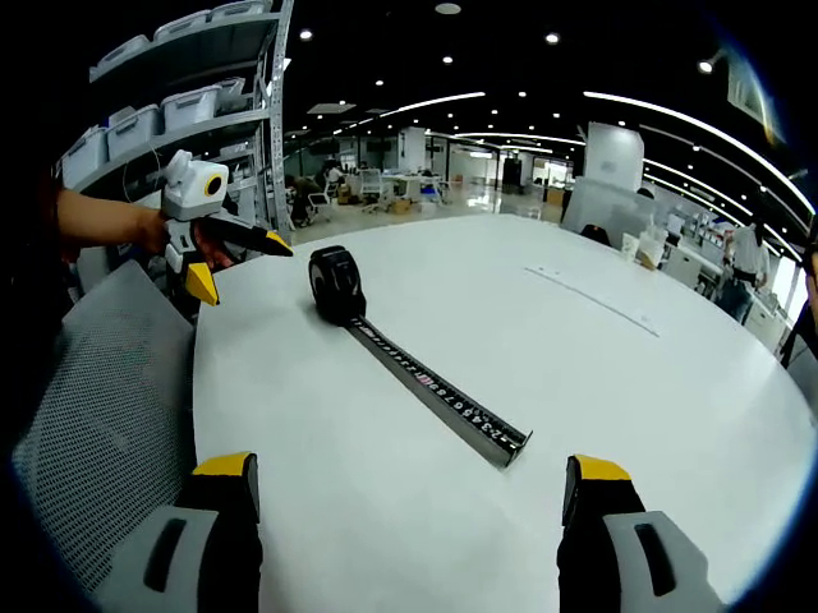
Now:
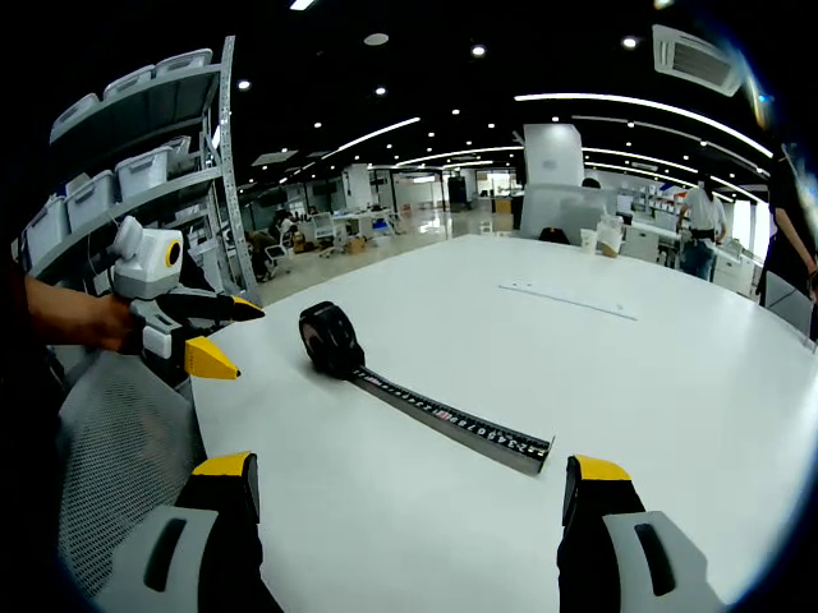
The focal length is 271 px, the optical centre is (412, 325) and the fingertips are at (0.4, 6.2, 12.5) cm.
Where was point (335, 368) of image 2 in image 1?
[334, 312]
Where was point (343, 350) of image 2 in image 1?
[344, 295]
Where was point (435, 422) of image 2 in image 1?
[415, 385]
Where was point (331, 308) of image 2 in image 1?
[341, 252]
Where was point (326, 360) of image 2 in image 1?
[326, 303]
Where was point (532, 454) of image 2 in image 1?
[504, 443]
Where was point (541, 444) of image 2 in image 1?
[516, 436]
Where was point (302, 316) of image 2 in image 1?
[312, 256]
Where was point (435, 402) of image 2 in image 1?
[420, 365]
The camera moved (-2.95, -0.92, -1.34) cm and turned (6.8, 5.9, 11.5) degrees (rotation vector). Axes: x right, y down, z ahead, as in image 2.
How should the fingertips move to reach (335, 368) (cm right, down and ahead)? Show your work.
Match in image 1: (334, 312)
Lens distortion: small
Without the rotation = (334, 312) rotated by (-6.8, -5.9, -11.5) degrees = (305, 364)
Shift in x = 305 - 335 = -30 px
Pixels from centre = 305 - 412 = -107 px
Depth = (focal length * move right - pixels from centre * move ahead) / shift = (271 * (-2.95) - (-107) * (-1.34)) / (-30) = (-799.45 - 143.38) / (-30) = -942.83 / (-30) = 31.4 cm
Right of the camera ≈ -9.3 cm
Down from the camera ≈ 5.1 cm
Offset = (right, down, depth) - fingertips = (-9.3, 5.1, 31.4) - (0.4, 6.2, 12.5) = (-9.7, -1.1, 18.9) cm
Between the fingers? no
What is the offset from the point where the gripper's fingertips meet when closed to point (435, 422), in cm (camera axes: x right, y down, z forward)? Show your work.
Match in image 1: (415, 385)
Lens distortion: small
Without the rotation = (415, 385) rotated by (-6.8, -5.9, -11.5) degrees = (402, 421)
Shift in x = 402 - 435 = -33 px
Pixels from centre = 402 - 412 = -10 px
Depth = (focal length * move right - pixels from centre * move ahead) / shift = (271 * (-2.95) - (-10) * (-1.34)) / (-33) = (-799.45 - 13.4) / (-33) = -812.85 / (-33) = 24.6 cm
Right of the camera ≈ 2.1 cm
Down from the camera ≈ 9.2 cm
Offset = (right, down, depth) - fingertips = (2.1, 9.2, 24.6) - (0.4, 6.2, 12.5) = (1.7, 3.0, 12.1) cm
Between the fingers? no
